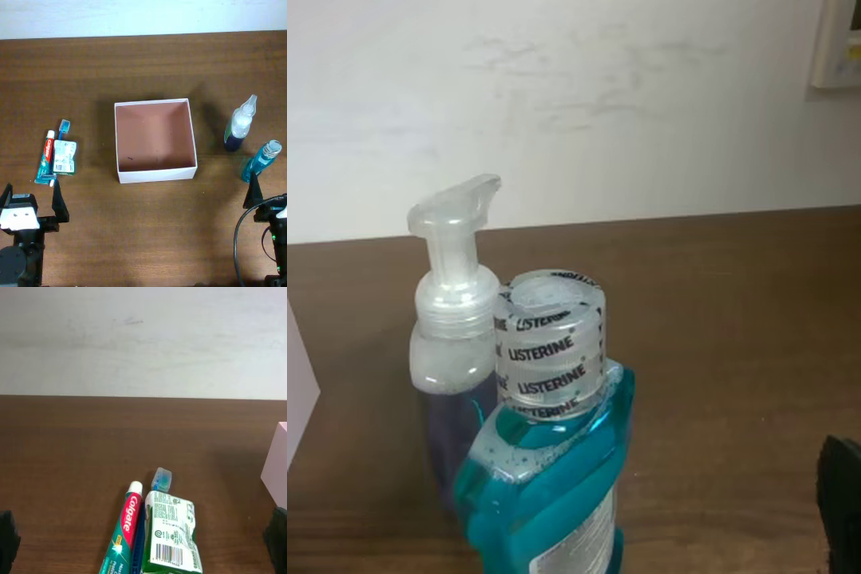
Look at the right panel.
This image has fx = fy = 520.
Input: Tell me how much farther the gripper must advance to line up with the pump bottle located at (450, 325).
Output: about 137 millimetres
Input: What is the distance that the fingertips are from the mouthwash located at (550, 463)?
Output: about 53 millimetres
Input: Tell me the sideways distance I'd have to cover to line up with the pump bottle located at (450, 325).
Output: left 37 millimetres
